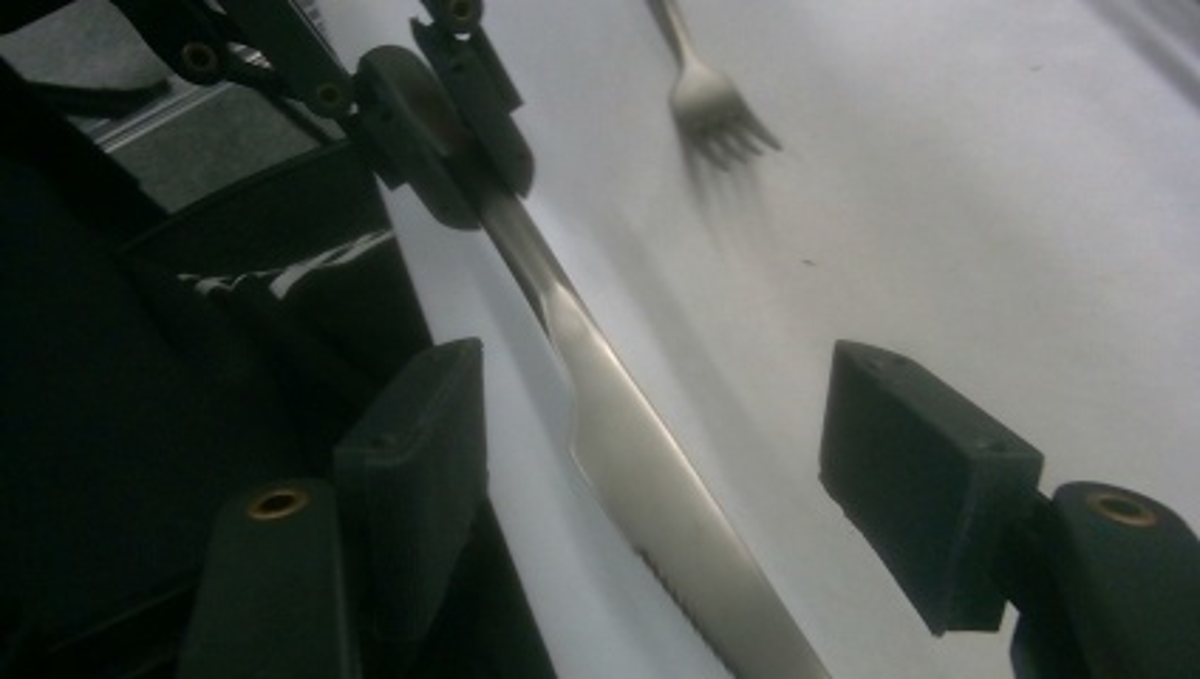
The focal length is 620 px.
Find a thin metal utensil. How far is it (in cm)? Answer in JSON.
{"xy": [725, 134], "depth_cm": 20.5}
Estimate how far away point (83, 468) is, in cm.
20.1
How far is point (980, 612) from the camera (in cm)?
7.2
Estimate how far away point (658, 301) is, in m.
0.19
